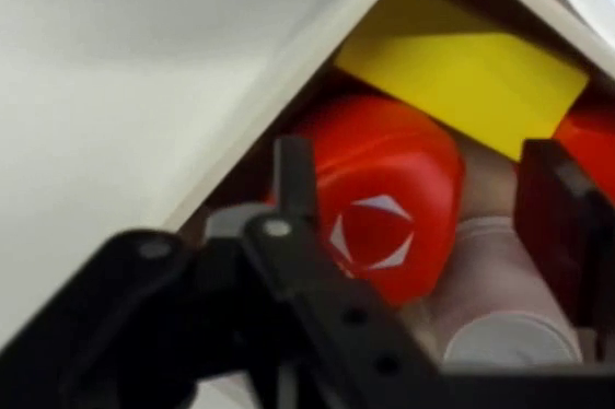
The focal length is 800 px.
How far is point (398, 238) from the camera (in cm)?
19.7
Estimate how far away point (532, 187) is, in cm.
16.3
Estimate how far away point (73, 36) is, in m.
0.26
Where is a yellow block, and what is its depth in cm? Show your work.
Location: (425, 49)
Edge pixels: (435, 118), (487, 20)
Size in the image = √((487 - 435)² + (118 - 20)²) = 111 px
True size ≈ 2.9 cm
Depth = focal length × true size / size in the image = 800 × 2.9 / 111 = 20.9 cm
